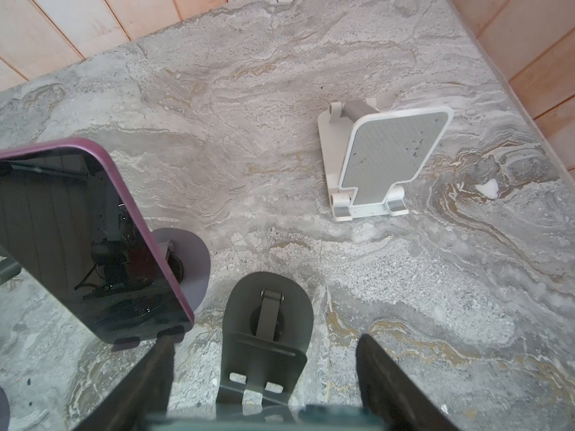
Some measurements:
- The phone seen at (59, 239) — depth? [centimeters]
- 11.0 centimetres.
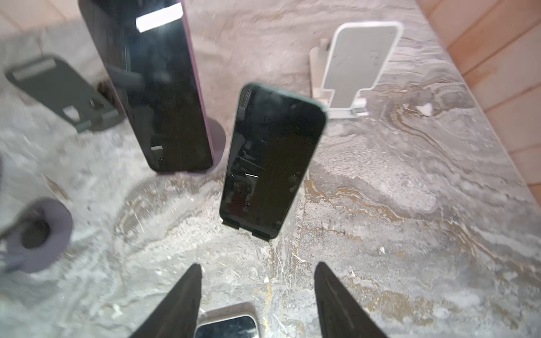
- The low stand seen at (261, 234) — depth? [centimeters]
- 19.5 centimetres.
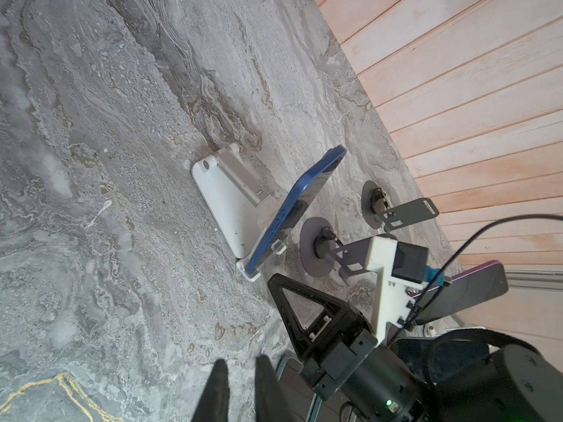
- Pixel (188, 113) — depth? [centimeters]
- 26.9 centimetres.
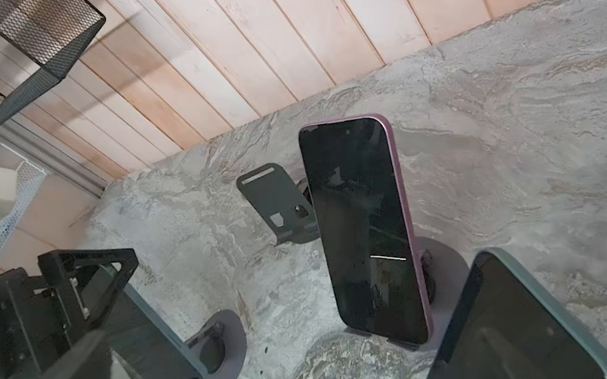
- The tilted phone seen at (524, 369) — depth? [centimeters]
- 8.3 centimetres.
